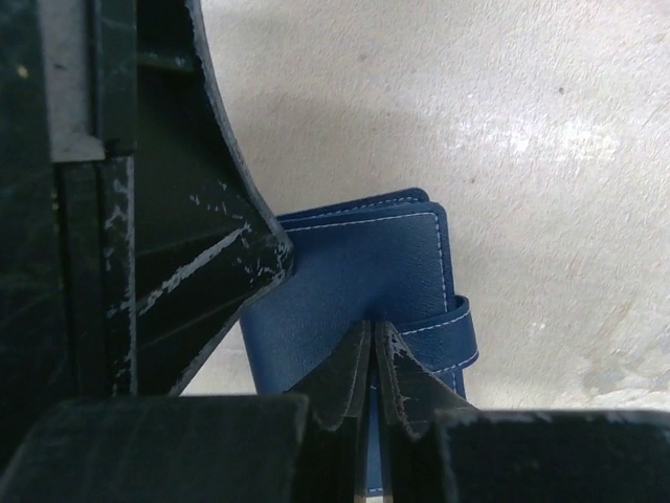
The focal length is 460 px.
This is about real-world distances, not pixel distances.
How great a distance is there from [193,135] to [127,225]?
1.32 inches

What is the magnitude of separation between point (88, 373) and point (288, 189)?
0.11m

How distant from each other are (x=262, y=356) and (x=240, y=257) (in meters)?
0.05

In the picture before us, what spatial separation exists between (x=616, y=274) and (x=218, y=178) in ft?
0.47

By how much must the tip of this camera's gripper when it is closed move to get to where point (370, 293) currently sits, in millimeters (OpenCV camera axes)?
(-1, -14, 1)

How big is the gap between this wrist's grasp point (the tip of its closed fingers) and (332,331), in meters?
0.01

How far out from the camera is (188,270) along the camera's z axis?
0.329 ft

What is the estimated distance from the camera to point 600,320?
0.16 metres

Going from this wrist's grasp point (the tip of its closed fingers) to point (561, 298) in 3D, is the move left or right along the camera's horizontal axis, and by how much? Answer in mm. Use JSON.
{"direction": "right", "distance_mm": 72}

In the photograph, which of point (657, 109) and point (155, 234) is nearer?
point (155, 234)

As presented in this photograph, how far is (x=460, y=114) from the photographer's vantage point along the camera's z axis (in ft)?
0.50

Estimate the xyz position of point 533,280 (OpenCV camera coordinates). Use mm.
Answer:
(74, 11, 162)

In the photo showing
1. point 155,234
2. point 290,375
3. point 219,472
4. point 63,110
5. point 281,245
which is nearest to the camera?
point 219,472

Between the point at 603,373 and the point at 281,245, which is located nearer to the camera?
the point at 281,245

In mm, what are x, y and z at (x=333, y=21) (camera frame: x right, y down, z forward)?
(0, -76, 152)

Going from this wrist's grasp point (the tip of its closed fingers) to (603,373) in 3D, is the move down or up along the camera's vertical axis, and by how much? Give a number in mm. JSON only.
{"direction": "down", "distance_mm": 19}

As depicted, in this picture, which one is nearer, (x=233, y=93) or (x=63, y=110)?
(x=63, y=110)

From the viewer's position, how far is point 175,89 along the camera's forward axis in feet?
0.28

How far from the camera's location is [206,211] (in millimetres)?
105

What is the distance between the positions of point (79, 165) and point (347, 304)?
103 mm

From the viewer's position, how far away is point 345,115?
158 mm

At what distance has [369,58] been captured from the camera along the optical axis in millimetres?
153

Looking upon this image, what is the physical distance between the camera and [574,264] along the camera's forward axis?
159 millimetres

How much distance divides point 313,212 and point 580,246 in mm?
97

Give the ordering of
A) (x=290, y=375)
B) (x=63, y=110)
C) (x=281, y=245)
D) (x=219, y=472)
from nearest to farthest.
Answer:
(x=219, y=472) < (x=63, y=110) < (x=281, y=245) < (x=290, y=375)

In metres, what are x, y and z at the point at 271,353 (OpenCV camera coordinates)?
(-0.021, 0.035, 0.157)

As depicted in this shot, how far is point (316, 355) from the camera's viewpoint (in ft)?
0.51
